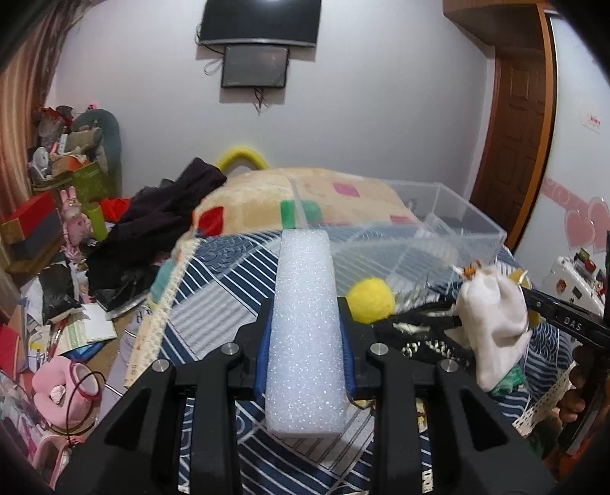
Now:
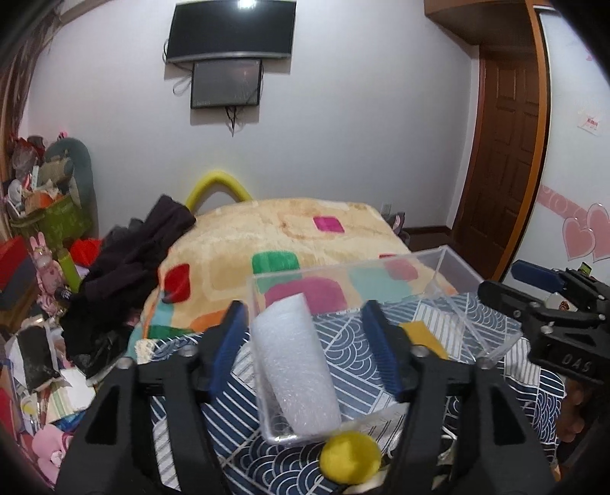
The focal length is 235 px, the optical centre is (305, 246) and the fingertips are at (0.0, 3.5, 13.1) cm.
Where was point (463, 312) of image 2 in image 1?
[458, 235]
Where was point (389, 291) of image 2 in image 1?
[395, 226]
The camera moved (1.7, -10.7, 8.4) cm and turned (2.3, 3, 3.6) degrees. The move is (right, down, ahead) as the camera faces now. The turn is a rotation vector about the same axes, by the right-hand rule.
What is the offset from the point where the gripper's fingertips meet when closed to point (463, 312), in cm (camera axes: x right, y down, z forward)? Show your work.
Match in image 1: (458, 235)
Lens distortion: too large to triangulate
Depth by eye ≈ 24.5 cm
Right of the camera ≈ 20.3 cm
Down from the camera ≈ 8.6 cm
Offset = (right, down, depth) - fingertips = (20.3, 8.6, 24.5) - (0.0, 3.5, 13.1) = (20.3, 5.1, 11.4) cm
Between the fingers? no
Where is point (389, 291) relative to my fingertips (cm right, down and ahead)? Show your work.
Match in image 1: (395, 226)
Lens distortion: too large to triangulate
Depth by eye ≈ 28.2 cm
Right of the camera ≈ 10.7 cm
Down from the camera ≈ 5.8 cm
Offset = (right, down, depth) - fingertips = (10.7, 5.8, 28.2) - (0.0, 3.5, 13.1) = (10.7, 2.3, 15.1) cm
Between the fingers? no
